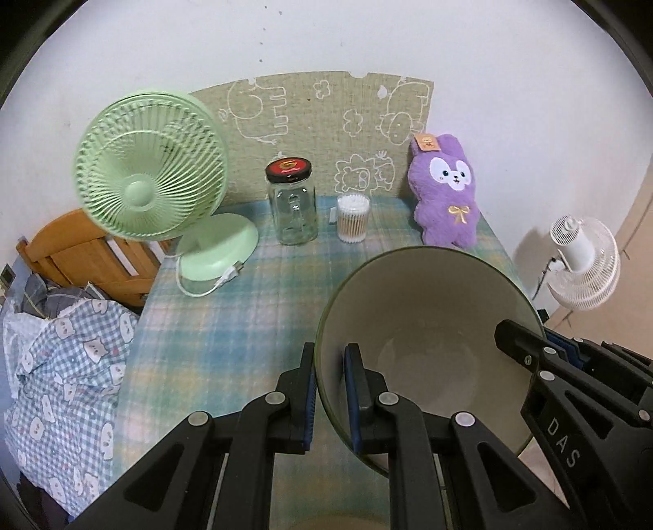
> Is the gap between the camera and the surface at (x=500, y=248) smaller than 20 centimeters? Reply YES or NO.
NO
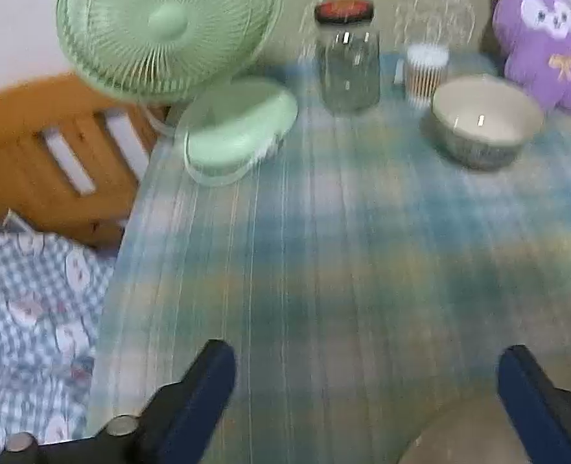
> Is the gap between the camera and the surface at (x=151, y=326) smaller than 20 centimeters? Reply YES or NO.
NO
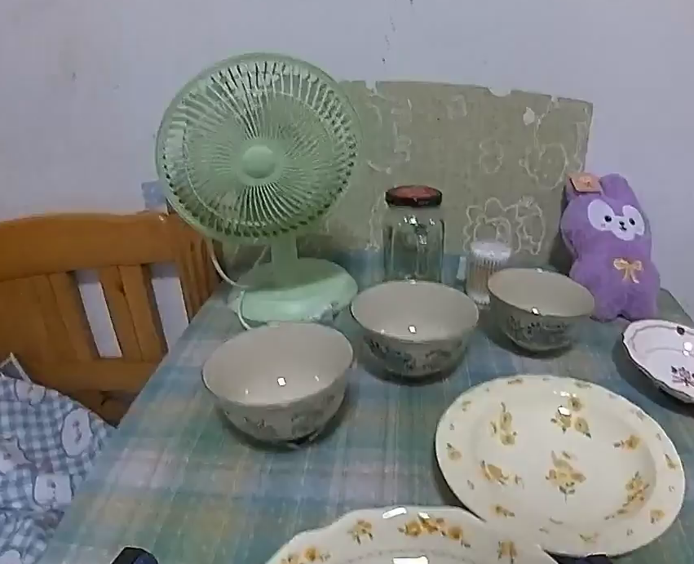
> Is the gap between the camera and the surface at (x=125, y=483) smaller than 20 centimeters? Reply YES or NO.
NO
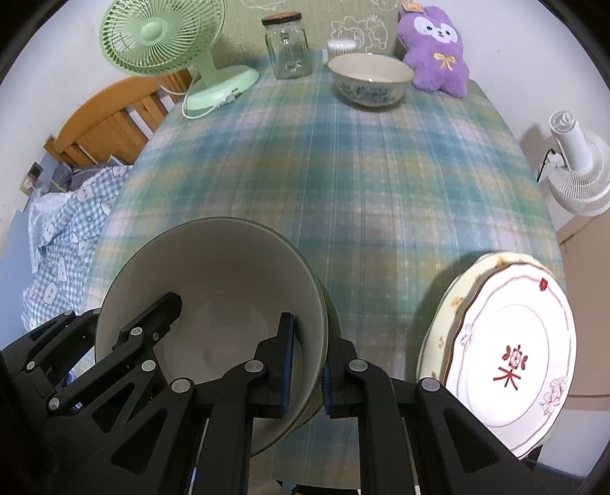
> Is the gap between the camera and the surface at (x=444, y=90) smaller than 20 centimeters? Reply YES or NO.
NO
